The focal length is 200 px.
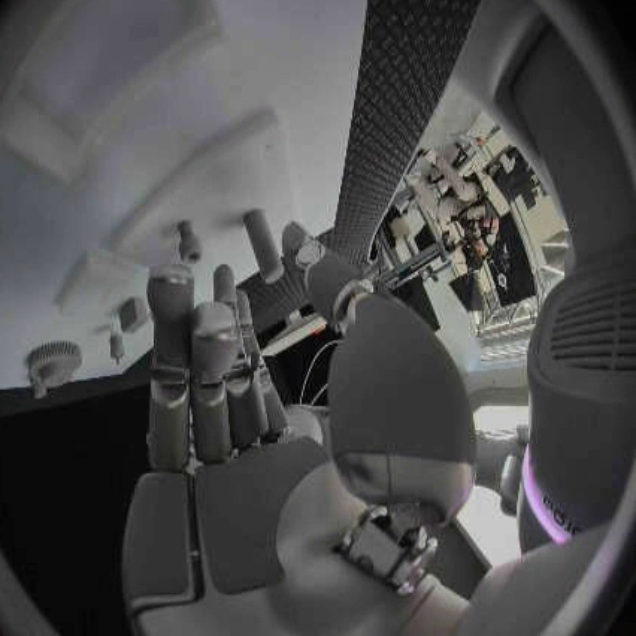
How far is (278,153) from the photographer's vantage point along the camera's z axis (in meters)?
0.103

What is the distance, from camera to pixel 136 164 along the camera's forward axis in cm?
5.6

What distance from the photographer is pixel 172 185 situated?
0.076 meters

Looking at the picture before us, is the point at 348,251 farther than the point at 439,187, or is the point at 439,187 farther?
the point at 439,187

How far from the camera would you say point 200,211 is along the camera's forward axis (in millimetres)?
102

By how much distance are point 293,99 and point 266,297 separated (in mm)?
301

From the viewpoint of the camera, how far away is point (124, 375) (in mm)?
247

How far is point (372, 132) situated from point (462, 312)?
146.53 inches

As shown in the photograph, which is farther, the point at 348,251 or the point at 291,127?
the point at 348,251

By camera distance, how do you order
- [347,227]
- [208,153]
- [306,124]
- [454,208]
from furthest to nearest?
1. [454,208]
2. [347,227]
3. [306,124]
4. [208,153]

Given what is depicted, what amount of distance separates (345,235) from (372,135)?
169 millimetres

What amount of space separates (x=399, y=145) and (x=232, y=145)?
0.534 ft

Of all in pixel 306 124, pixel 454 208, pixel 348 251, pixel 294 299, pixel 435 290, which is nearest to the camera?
pixel 306 124

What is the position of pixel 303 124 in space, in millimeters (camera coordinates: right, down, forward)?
(-6, -90, 96)

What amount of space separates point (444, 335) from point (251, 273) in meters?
3.482

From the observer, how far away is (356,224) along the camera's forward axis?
290mm

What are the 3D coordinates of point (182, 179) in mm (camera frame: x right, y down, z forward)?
(-66, -57, 77)

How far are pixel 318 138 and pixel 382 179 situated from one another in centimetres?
12.9

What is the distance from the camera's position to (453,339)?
297.4cm

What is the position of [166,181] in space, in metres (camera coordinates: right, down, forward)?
(-0.073, -0.056, 0.073)

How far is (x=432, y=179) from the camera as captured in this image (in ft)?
7.049

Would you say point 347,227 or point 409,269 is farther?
point 409,269

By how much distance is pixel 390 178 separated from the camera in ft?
0.701
